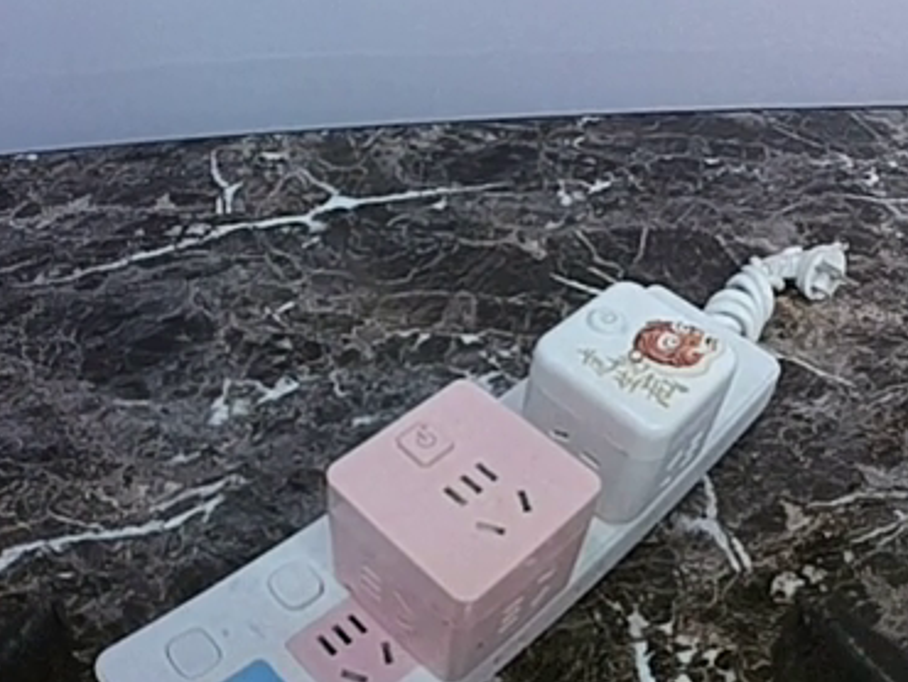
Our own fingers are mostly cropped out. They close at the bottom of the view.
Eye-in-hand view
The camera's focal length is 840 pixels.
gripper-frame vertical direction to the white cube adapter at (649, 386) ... down
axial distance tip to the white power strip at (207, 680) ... 89 millimeters
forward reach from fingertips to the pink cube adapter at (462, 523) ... 104 millimeters
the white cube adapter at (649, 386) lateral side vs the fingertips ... right
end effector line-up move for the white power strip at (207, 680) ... left: 69 millimeters, then down: 137 millimeters
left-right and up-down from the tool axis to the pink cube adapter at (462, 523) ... right: 9 millimeters, then down: 78 millimeters
